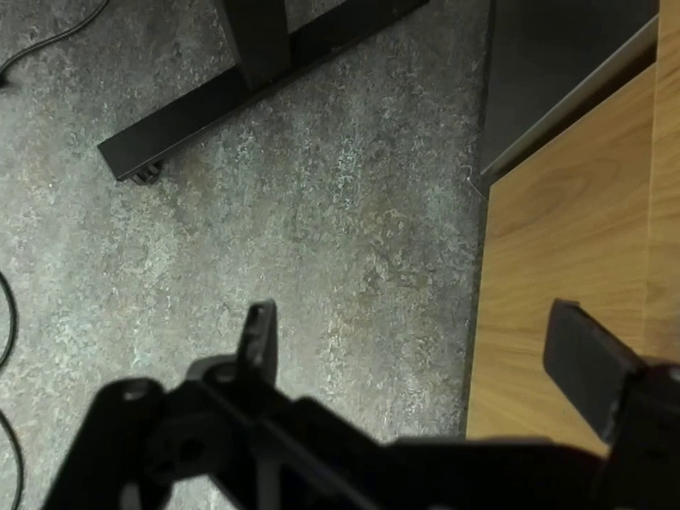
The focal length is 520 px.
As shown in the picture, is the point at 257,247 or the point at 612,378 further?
the point at 257,247

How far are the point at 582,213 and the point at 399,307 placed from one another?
1.391 feet

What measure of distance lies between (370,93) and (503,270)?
419mm

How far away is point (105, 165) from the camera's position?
91.1 cm

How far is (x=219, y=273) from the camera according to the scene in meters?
0.894

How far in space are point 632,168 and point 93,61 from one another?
0.898 metres

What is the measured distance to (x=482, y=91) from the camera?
94.6 cm

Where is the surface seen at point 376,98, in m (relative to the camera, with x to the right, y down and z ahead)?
(0.064, -0.280, 0.937)

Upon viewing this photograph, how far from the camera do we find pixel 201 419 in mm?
111

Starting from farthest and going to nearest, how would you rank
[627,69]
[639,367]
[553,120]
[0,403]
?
[0,403], [553,120], [627,69], [639,367]

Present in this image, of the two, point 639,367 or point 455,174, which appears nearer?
point 639,367

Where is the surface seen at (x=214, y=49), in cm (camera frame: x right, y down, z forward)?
(-23.0, -37.6, 94.2)

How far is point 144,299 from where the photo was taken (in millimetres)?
885

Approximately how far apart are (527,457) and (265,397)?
0.164ft

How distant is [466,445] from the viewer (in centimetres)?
9.8

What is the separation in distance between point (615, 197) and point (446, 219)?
461 mm

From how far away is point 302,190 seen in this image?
36.00 inches

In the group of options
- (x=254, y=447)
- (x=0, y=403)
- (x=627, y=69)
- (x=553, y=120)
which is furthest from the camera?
(x=0, y=403)

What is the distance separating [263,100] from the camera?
92.9 centimetres

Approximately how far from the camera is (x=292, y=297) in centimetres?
89.2

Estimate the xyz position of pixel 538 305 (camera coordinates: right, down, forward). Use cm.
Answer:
(21.7, 5.6, 58.3)

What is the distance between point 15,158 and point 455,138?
31.13 inches
